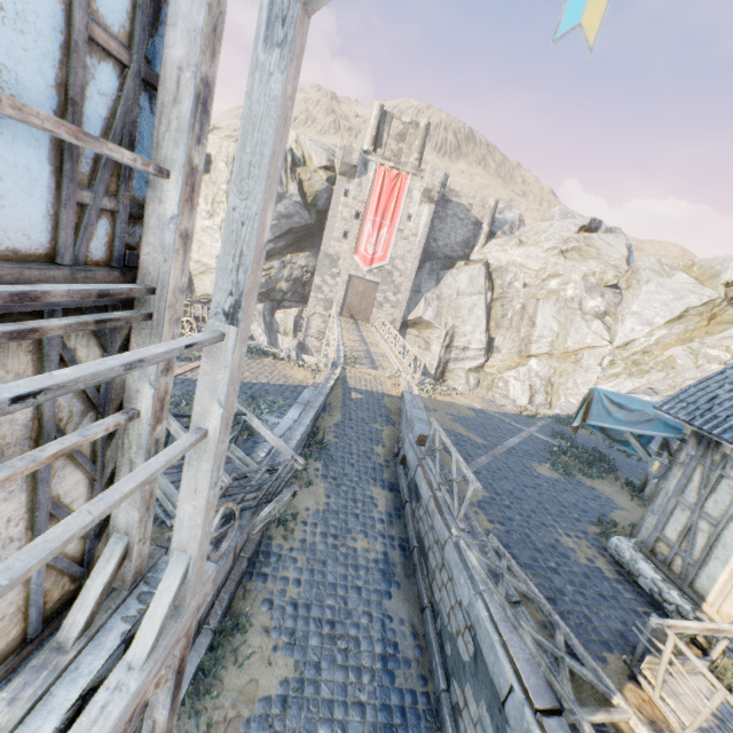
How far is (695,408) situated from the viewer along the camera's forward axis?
7.34 m

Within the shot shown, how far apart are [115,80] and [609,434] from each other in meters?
13.9

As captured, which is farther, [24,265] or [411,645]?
[411,645]

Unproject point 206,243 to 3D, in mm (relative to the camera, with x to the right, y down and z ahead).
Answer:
(-14195, -10939, 32562)

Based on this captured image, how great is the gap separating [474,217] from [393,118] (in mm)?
12319

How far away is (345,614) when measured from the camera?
7324mm

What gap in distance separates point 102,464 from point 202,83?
10.3ft

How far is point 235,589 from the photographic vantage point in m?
6.93

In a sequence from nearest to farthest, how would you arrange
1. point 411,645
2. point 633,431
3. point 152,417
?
1. point 152,417
2. point 411,645
3. point 633,431

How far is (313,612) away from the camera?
7.20m

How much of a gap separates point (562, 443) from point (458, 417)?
13.9ft

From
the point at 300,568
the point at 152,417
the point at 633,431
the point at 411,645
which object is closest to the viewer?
the point at 152,417

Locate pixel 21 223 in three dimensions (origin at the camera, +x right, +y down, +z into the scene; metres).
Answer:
(-1.90, -0.78, 2.02)

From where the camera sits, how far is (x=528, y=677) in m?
4.79

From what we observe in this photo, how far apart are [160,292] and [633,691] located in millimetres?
7799

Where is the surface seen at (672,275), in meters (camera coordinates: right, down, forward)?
(22.66, -6.73, 27.11)

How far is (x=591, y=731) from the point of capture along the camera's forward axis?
4.25m

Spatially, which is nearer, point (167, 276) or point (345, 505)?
point (167, 276)

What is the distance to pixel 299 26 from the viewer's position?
2.46 meters

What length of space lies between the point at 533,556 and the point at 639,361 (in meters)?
24.4

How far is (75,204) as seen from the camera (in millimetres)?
2256

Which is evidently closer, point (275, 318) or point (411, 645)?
point (411, 645)

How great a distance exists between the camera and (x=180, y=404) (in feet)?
30.3
